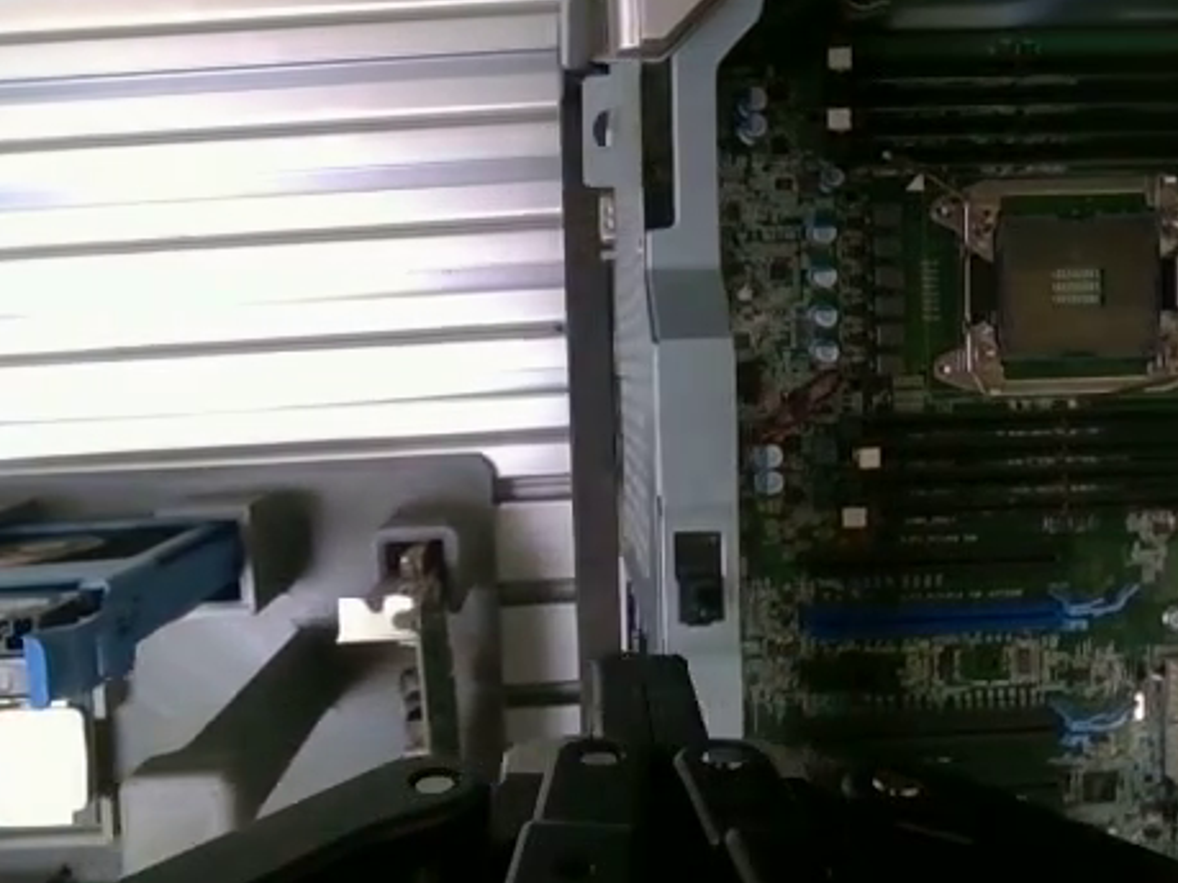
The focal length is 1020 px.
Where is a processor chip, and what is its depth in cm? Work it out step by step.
Pixel: (1081, 278)
Edges: (999, 286), (1161, 286)
Apparent size = 1161 - 999 = 162 px
Real size ≈ 5.8 cm
Distance = focal length * real size / apparent size = 1020 * 5.8 / 162 = 36.5 cm
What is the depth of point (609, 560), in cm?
36.9
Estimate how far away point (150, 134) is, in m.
0.376
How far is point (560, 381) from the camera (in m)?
0.381
